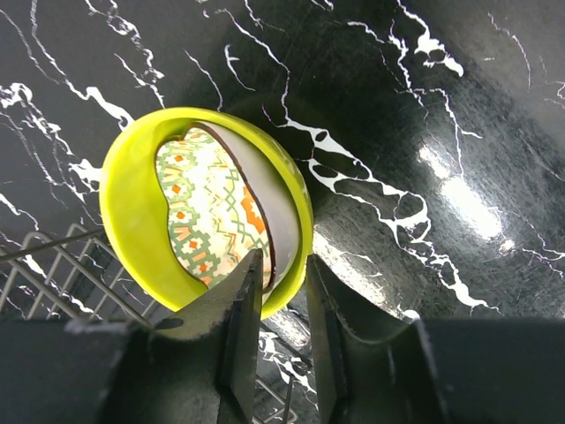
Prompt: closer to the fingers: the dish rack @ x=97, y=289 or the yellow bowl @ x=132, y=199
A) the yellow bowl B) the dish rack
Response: A) the yellow bowl

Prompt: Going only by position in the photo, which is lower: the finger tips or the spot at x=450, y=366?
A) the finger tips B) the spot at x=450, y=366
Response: B) the spot at x=450, y=366

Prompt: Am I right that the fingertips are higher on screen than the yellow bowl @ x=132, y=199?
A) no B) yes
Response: A) no

